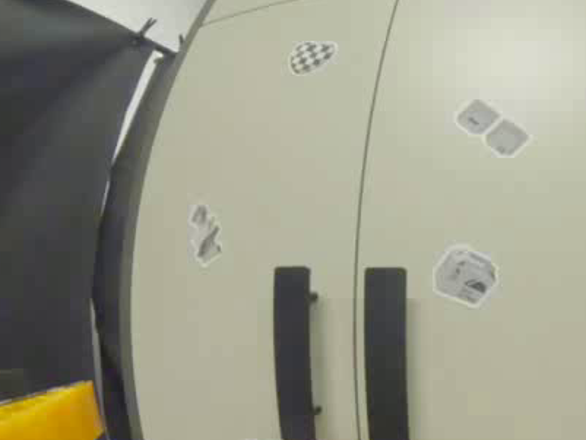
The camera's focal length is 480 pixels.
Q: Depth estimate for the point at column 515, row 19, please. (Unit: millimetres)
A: ~341 millimetres
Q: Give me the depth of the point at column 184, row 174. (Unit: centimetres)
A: ~45.4 centimetres
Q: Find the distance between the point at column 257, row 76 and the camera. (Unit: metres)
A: ~0.441 metres
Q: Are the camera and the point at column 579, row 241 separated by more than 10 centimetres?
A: yes
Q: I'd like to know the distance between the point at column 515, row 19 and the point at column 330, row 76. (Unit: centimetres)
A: ~15.6 centimetres
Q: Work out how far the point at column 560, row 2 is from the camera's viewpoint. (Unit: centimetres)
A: ~33.0 centimetres
